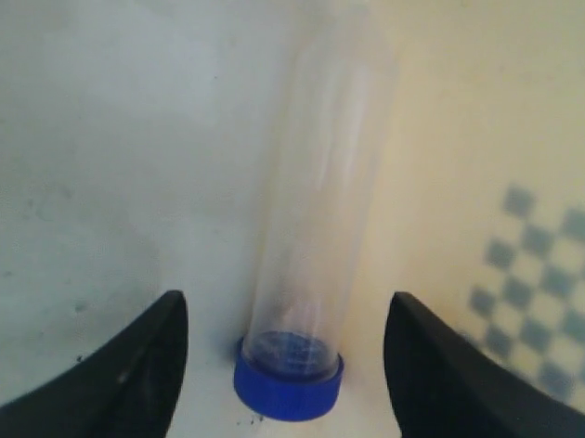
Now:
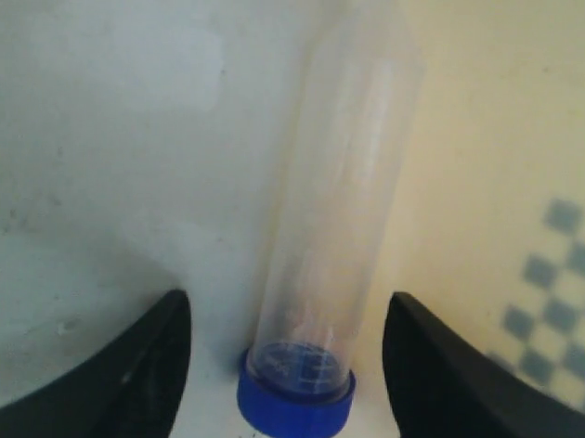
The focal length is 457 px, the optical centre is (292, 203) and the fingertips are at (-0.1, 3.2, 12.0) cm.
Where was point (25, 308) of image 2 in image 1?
[40, 291]
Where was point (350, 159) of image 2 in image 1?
[333, 157]
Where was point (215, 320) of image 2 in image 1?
[213, 310]
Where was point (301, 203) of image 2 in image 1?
[289, 199]
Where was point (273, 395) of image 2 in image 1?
[266, 376]
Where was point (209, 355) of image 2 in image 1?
[208, 344]
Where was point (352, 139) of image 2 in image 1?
[334, 139]
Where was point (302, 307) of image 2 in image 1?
[292, 295]
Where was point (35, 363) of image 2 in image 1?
[49, 341]
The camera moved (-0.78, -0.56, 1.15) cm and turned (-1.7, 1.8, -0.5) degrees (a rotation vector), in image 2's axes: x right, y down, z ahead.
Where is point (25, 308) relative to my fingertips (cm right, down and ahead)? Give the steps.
Same point in image 1: (40, 291)
Lens distortion: small
Corrected for the turn = (40, 291) rotated by (1.7, -1.8, 0.5) degrees = (22, 276)
Parallax in y = 276 - 308 = -32 px
Pixels from centre = 276 - 203 = 73 px
Depth = (focal length * move down - pixels from centre * move ahead) / parallax = (457 * (-0.56) - 73 * 1.15) / (-32) = (-255.92 - 83.95) / (-32) = -339.87 / (-32) = 10.6 cm
Right of the camera = (x - centre x) * depth / focal length = (25 - 292) * 10.6 / 457 = -6.2 cm
Down from the camera = (y - centre y) * depth / focal length = (308 - 203) * 10.6 / 457 = 2.4 cm
From the fingertips = (right, down, depth) - fingertips = (-6.2, 2.4, 10.6) - (-0.1, 3.2, 12.0) = (-6.1, -0.8, -1.4) cm
Between the fingers? no
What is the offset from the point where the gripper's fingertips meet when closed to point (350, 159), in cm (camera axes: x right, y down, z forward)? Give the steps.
Same point in image 1: (333, 157)
Lens distortion: small
Corrected for the turn = (333, 157) rotated by (1.7, -1.8, 0.5) degrees = (319, 144)
Parallax in x = 319 - 350 = -31 px
Pixels from centre = 319 - 292 = 27 px
Depth = (focal length * move right - pixels from centre * move ahead) / parallax = (457 * (-0.78) - 27 * 1.15) / (-31) = (-356.46 - 31.05) / (-31) = -387.51 / (-31) = 12.5 cm
Right of the camera = (x - centre x) * depth / focal length = (350 - 292) * 12.5 / 457 = 1.6 cm
Down from the camera = (y - centre y) * depth / focal length = (159 - 203) * 12.5 / 457 = -1.2 cm
From the fingertips = (right, down, depth) - fingertips = (1.6, -1.2, 12.5) - (-0.1, 3.2, 12.0) = (1.7, -4.4, 0.5) cm
Between the fingers? no
